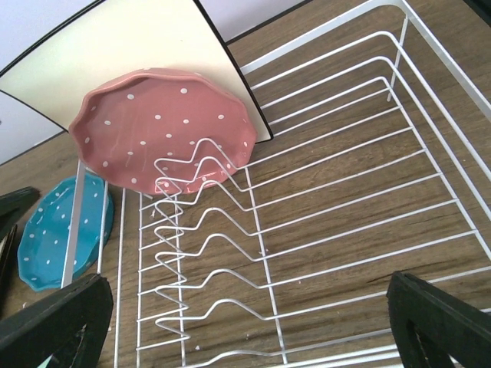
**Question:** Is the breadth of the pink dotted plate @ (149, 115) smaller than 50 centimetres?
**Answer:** yes

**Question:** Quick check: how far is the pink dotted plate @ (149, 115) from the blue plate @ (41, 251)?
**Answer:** 36.2 centimetres

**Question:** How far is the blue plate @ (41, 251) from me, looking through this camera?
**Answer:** 50.2 centimetres

